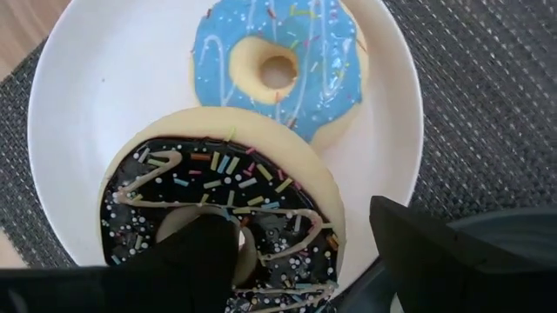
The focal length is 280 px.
**If this photo were printed on thin paper and viewed from the back against a light, which side would the pale drizzle at 172,204 be on, right or left?**
right

**Suppose a sound pulse were emitted from the camera. Which would it hit later, the pale drizzle at 172,204 or the blue donut at 278,60?**
the blue donut

**Which way should the wrist shift in the image, right or left, to go from hovering above the pale drizzle at 172,204 to hovering above the blue donut at 278,60?**
right

**The white plate at 78,113 never gets reached by a sideways scan starting at the image centre if the scan goes which way, right or left?**
right

